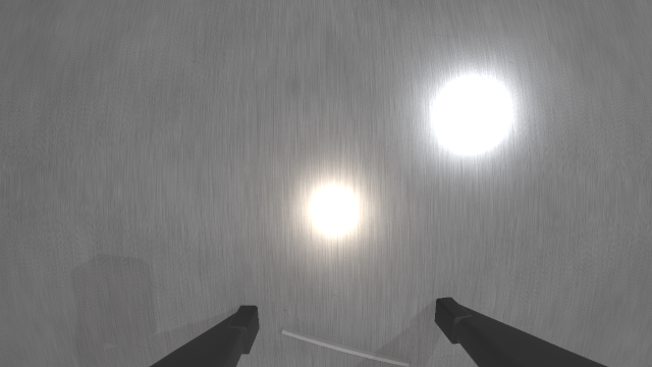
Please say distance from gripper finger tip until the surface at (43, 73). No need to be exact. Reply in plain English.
Roughly 22 centimeters.
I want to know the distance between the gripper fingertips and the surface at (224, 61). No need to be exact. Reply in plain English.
13 centimeters in a straight line.
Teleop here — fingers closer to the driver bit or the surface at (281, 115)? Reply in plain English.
Should be the driver bit.
